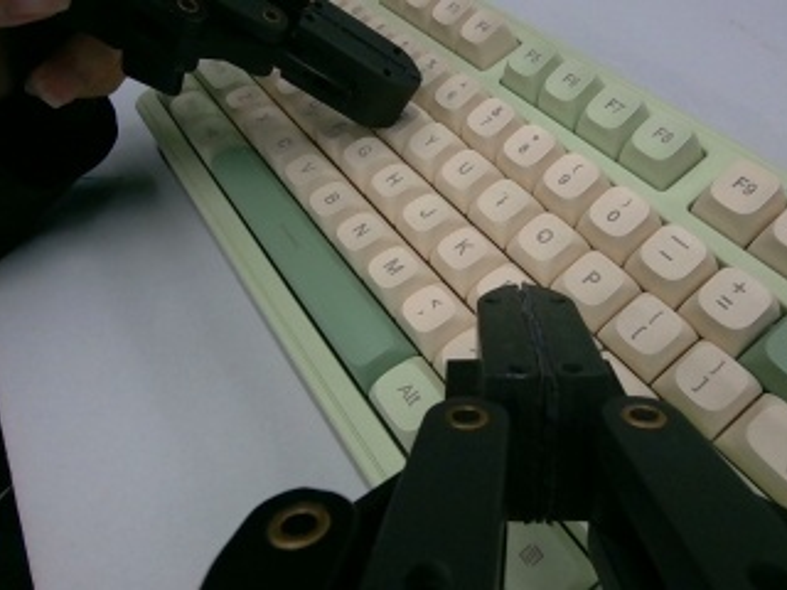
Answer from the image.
(1) Jaw opening for the green spacebar at <367, 340>?
Solution: 1.7 centimeters.
(2) Quick one: depth of the keyboard at <783, 301>?
Solution: 13.1 centimeters.
